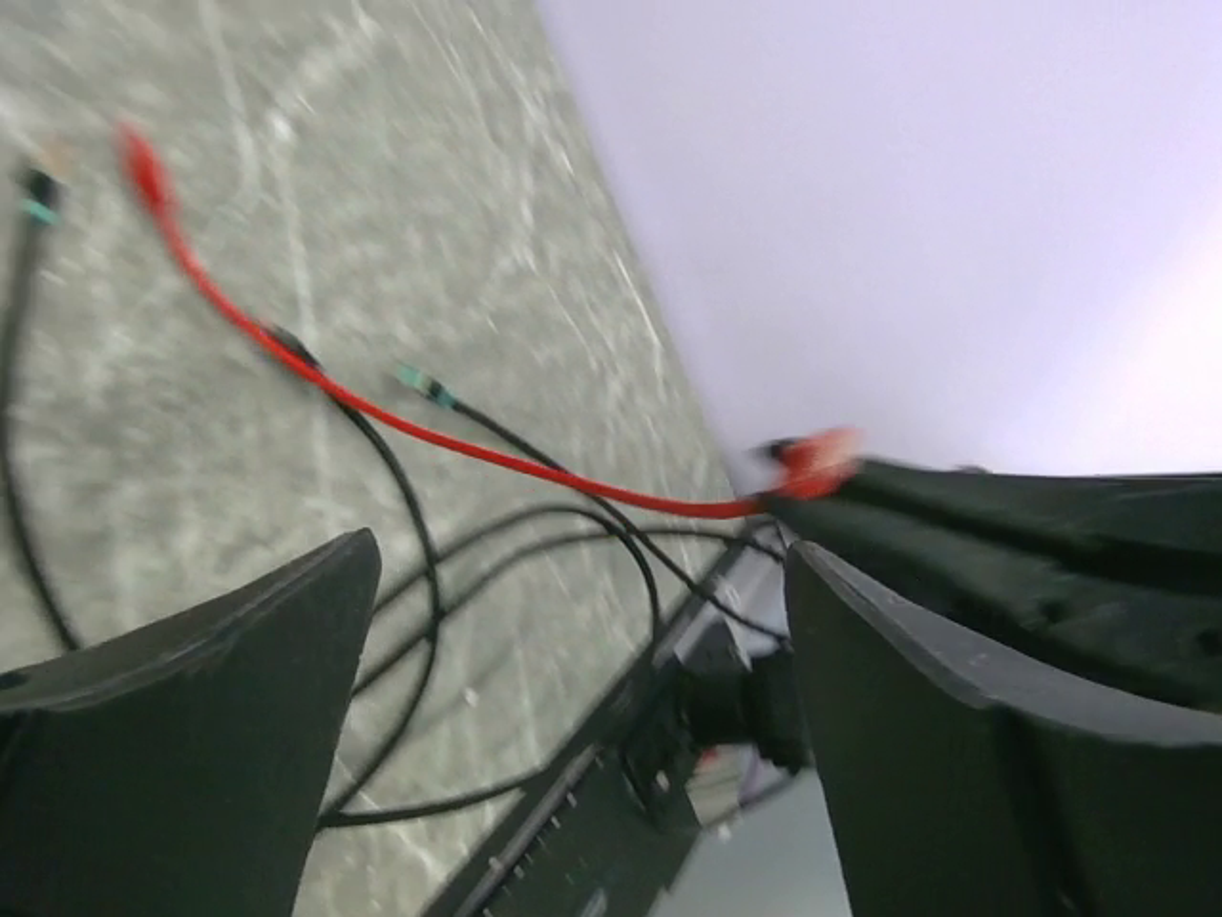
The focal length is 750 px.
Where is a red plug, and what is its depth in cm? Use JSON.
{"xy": [138, 153], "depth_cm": 37.2}
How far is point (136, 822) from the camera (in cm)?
7.5
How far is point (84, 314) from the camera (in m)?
0.34
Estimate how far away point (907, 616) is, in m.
0.10
